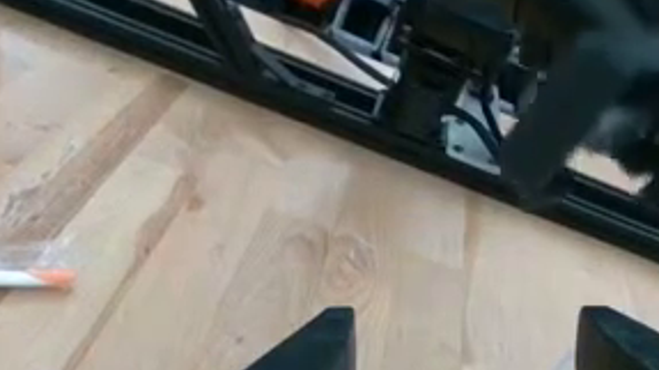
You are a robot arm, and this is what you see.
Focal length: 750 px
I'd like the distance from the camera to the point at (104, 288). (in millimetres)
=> 385 millimeters
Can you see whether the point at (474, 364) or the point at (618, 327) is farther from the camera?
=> the point at (474, 364)
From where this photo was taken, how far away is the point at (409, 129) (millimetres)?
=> 594 millimeters
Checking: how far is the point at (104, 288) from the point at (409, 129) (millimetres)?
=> 291 millimeters
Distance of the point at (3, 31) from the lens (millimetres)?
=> 561 millimeters
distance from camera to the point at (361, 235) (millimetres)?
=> 499 millimeters
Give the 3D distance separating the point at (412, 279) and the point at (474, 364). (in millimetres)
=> 73 millimeters
